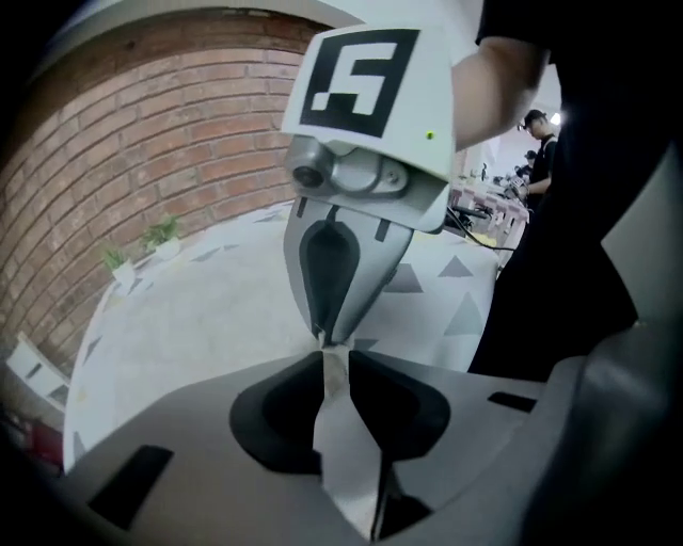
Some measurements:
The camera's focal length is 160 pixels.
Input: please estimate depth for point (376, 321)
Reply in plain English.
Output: About 0.153 meters.
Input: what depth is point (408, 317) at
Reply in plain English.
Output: I'd estimate 0.153 meters.
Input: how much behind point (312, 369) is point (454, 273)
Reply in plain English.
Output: Roughly 0.127 meters farther from the camera.
